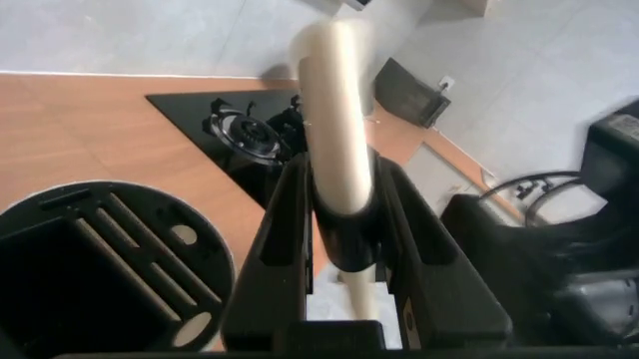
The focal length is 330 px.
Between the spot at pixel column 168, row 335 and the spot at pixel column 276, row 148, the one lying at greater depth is the spot at pixel column 276, row 148.
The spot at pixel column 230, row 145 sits 60 centimetres from the camera.
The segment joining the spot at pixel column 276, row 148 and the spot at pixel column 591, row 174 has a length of 58 centimetres.
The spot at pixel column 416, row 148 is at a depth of 134 centimetres.
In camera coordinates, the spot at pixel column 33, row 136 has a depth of 40 centimetres.
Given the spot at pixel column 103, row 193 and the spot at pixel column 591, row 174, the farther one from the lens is the spot at pixel column 103, row 193.
